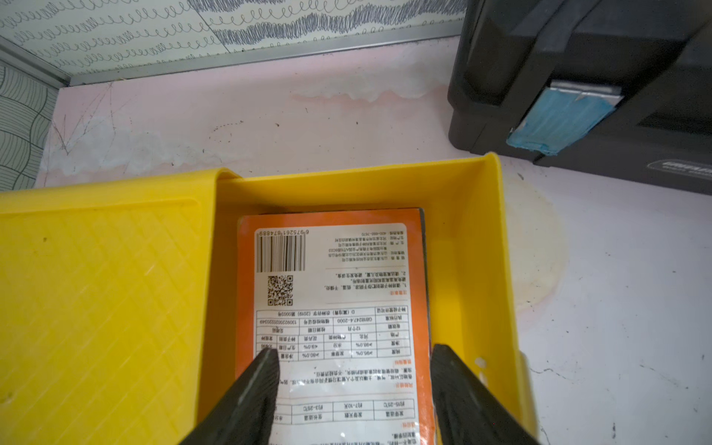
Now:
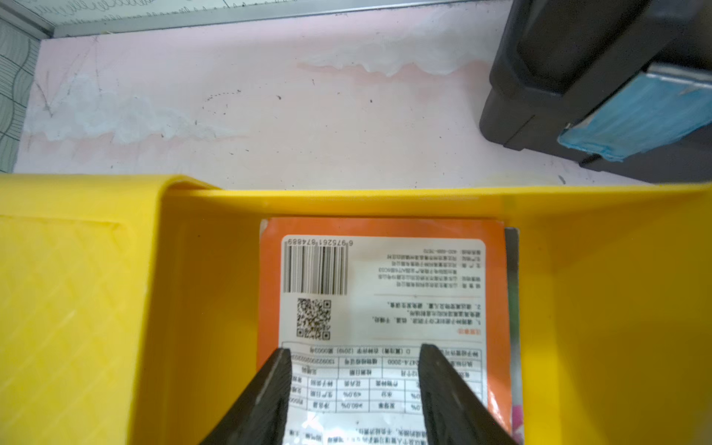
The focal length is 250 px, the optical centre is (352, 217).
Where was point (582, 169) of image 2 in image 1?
[535, 166]
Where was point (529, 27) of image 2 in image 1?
[468, 59]
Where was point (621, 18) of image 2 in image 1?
[523, 52]
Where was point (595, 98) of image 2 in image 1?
[522, 107]
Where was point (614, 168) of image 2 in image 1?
[559, 163]
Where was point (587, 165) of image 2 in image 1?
[538, 162]
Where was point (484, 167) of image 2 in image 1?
hidden
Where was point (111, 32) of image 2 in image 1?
[124, 78]
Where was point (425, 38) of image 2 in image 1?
[399, 69]
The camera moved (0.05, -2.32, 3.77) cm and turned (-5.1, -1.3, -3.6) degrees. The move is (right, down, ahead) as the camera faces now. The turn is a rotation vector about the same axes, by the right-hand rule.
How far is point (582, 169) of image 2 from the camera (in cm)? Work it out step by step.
Match in image 1: (535, 166)
Lens distortion: small
Without the rotation = (535, 166) rotated by (5.1, 1.3, 3.6) degrees = (551, 154)
Disparity in x = 551 - 582 = -31 px
Pixels from centre = 551 - 352 = 199 px
Depth = (focal length * move right - pixels from centre * move ahead) / disparity = (250 * 0.05 - 199 * 3.77) / (-31) = (12.5 - 750.23) / (-31) = -737.73 / (-31) = 23.8 cm
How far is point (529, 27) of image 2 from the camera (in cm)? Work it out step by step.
Match in image 1: (468, 59)
Lens distortion: small, but non-square pixels can throw off triangulation
Estimated depth: about 14.1 cm
